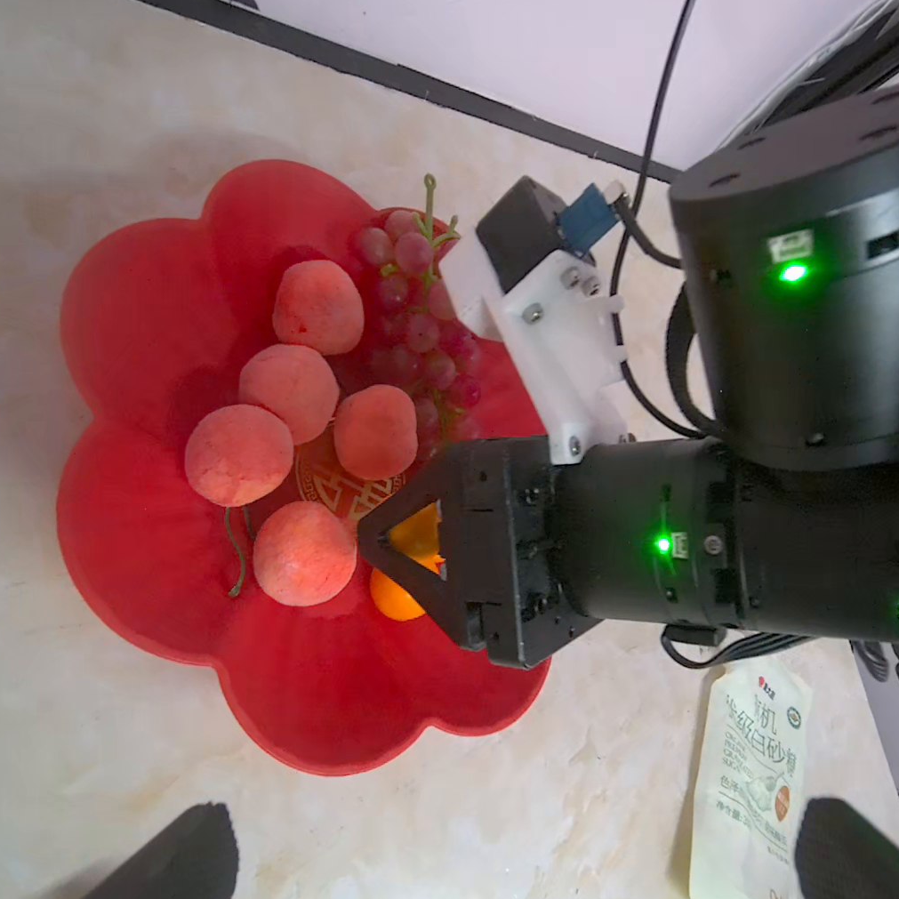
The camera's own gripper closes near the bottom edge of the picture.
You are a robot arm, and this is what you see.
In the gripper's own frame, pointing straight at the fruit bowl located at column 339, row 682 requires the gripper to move down.
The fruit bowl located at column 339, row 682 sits 17.5 cm from the gripper's fingertips.
